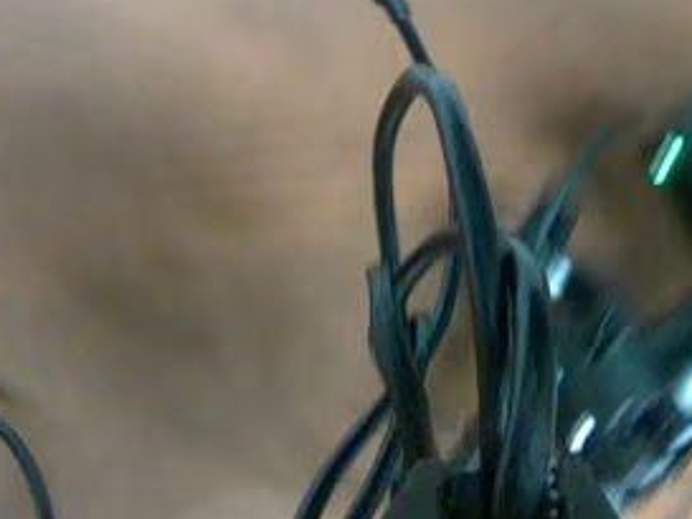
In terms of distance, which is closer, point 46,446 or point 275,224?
point 46,446

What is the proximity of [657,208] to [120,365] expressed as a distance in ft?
1.007

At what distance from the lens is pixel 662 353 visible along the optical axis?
1.055 ft

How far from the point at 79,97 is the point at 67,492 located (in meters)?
0.184

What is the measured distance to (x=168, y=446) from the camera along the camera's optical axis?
368 mm

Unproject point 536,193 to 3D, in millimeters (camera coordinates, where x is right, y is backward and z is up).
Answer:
(109, -459, 38)

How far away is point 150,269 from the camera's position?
0.397m

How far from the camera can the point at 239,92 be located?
0.444 m

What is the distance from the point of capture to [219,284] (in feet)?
1.314

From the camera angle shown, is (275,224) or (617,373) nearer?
(617,373)

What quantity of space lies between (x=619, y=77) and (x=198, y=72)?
261 mm

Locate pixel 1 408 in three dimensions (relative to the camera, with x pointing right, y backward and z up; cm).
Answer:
(-13.4, -36.2, -5.9)

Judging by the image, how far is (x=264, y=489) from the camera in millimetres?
368

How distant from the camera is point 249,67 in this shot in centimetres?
45.1

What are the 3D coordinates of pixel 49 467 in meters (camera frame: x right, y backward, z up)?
(-0.114, -0.356, -0.081)

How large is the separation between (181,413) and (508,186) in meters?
0.209

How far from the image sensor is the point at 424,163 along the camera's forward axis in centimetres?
44.7

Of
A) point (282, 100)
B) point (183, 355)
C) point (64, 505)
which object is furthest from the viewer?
point (282, 100)

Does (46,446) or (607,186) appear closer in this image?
(46,446)

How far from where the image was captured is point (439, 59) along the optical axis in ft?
1.582

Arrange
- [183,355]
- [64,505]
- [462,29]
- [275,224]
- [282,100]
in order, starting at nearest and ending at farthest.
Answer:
[64,505] < [183,355] < [275,224] < [282,100] < [462,29]

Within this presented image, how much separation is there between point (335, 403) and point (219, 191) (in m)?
0.119

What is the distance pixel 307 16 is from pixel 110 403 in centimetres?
23.5
